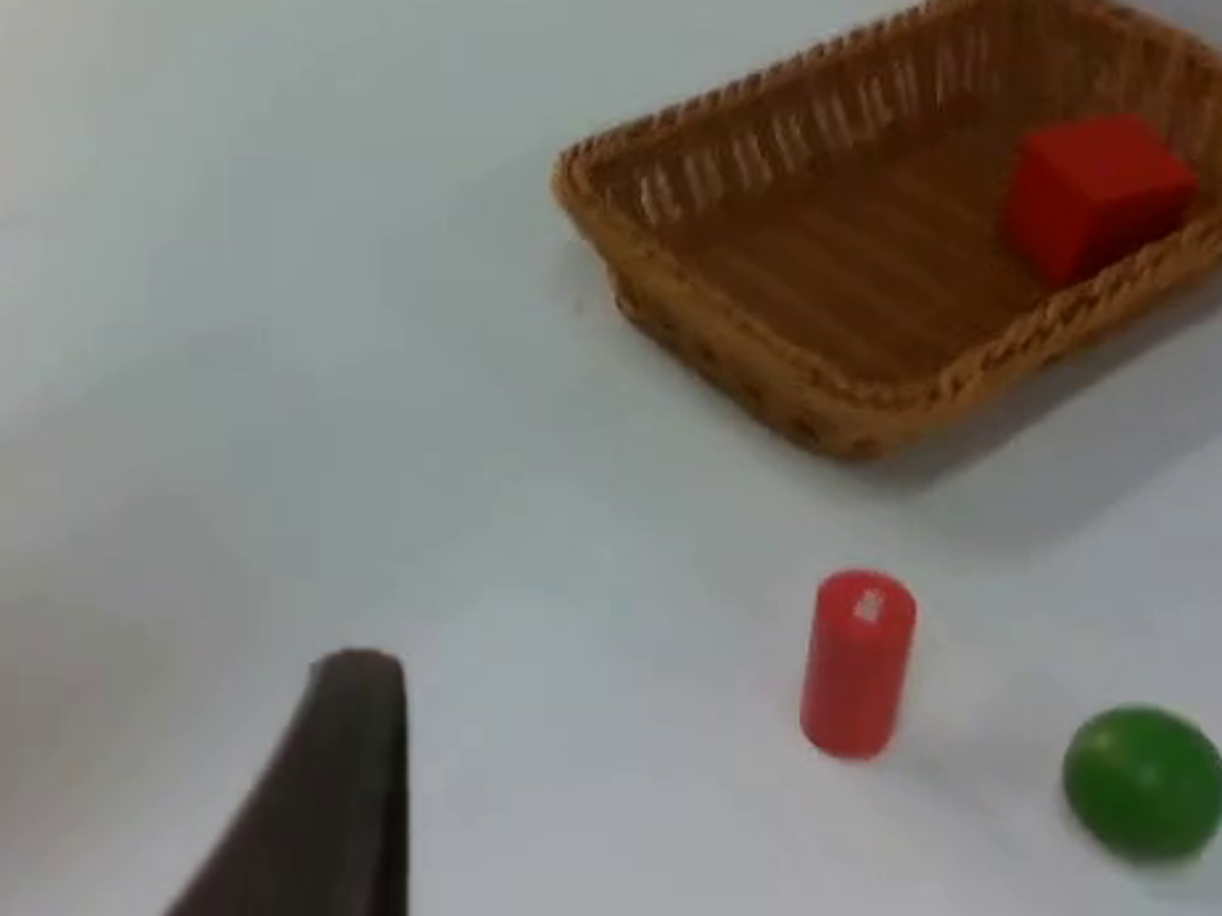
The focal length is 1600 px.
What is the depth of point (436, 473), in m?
0.613
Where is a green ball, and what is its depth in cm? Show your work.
Position in the image: (1146, 782)
Edge pixels: (1094, 836), (1199, 731)
Size in the image = sqrt((1199 - 1094)^2 + (836 - 731)^2) = 148 px
Real size ≈ 4.2 cm
Depth = focal length * real size / size in the image = 1600 * 4.2 / 148 = 45.4 cm
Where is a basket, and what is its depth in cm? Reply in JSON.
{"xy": [795, 230], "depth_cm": 70.4}
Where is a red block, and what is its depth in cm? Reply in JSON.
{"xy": [1099, 188], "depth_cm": 62.8}
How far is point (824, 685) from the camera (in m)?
0.490
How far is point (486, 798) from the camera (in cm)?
50.0
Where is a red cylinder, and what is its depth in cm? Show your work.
Position in the image: (864, 611)
Edge pixels: (808, 657), (904, 670)
Size in the image = sqrt((904 - 808)^2 + (670 - 657)^2) = 97 px
Real size ≈ 2.8 cm
Depth = focal length * real size / size in the image = 1600 * 2.8 / 97 = 46.2 cm
